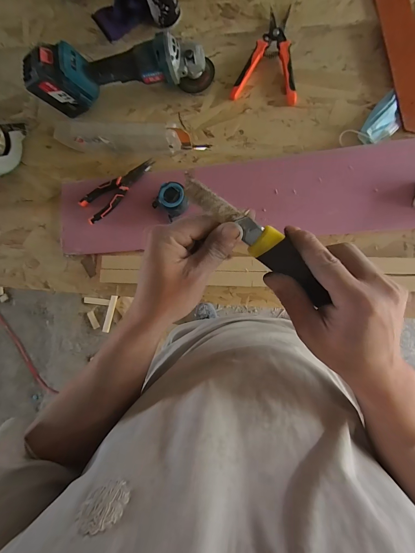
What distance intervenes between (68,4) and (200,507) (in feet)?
3.263

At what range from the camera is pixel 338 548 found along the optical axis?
13.6 cm

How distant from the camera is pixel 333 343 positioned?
202 millimetres

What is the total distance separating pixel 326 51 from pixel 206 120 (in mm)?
284

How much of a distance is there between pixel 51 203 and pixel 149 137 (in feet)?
0.927

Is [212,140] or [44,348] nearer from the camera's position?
[212,140]

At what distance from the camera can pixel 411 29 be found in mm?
510

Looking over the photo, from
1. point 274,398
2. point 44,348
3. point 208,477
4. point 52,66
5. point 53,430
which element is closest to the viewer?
point 208,477

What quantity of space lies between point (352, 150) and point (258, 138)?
0.616ft

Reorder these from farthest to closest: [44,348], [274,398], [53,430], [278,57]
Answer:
[44,348]
[278,57]
[53,430]
[274,398]

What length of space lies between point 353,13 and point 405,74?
173 mm

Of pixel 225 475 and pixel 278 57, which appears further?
pixel 278 57

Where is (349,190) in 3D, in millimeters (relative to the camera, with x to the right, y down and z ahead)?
(275, -167, 498)

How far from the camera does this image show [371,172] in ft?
1.629

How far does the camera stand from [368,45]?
20.80 inches

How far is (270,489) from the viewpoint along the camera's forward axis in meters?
0.169

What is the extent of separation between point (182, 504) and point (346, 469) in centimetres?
11.4

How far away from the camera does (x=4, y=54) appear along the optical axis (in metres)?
0.647

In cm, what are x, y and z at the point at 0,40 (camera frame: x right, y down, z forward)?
(-52.3, -59.5, 65.0)

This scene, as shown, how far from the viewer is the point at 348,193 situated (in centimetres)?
49.8

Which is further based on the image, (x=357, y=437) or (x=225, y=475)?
(x=357, y=437)

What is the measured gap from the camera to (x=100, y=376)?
9.93 inches

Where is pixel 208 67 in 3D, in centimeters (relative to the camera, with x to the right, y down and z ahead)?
(0.1, -45.5, 56.2)
